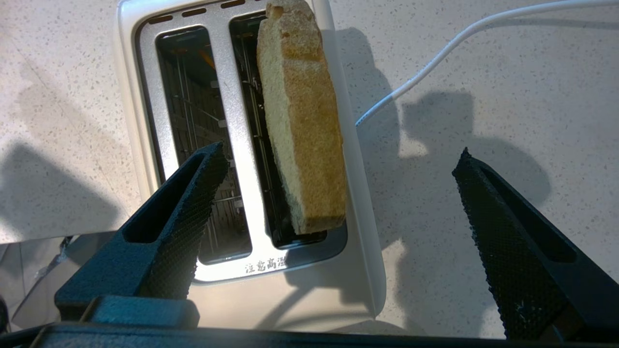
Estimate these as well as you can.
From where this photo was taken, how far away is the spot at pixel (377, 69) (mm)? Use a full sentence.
Seen from the camera, the spot at pixel (377, 69) lies at a depth of 331 millimetres.
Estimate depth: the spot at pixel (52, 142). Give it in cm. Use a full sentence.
From the viewpoint of this photo, the spot at pixel (52, 142) is 33.0 centimetres away.
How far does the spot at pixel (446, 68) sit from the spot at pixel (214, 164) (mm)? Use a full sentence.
The spot at pixel (446, 68) lies at a distance from the spot at pixel (214, 164) of about 301 millimetres.
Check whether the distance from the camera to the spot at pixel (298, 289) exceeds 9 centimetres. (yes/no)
Yes.
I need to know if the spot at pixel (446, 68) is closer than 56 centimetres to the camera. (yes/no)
Yes.
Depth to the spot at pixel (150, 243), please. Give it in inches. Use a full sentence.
Looking through the camera, the spot at pixel (150, 243) is about 3.0 inches away.
